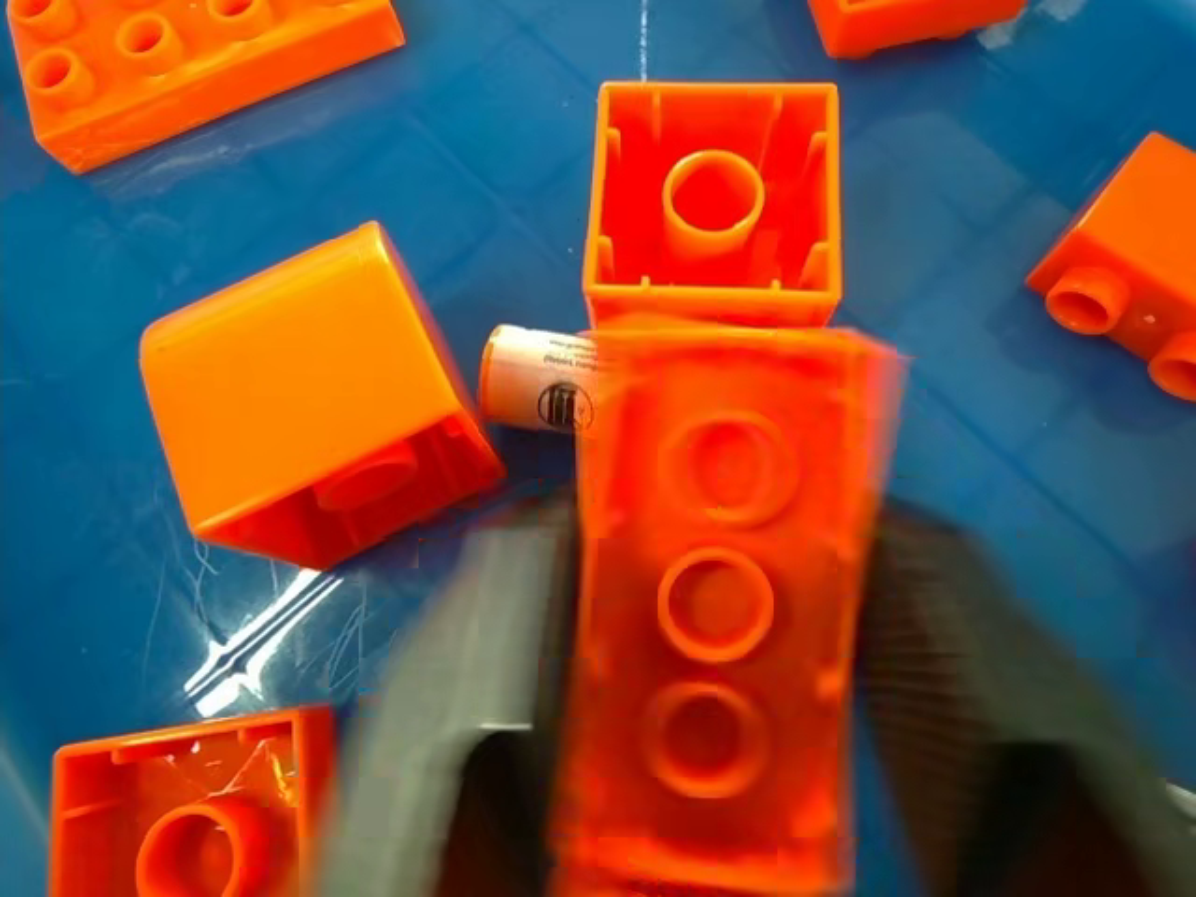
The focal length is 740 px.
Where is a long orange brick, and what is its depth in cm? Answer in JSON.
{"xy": [722, 597], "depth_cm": 7.8}
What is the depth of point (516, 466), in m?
0.11
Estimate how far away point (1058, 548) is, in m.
0.11
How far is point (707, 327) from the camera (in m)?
0.09
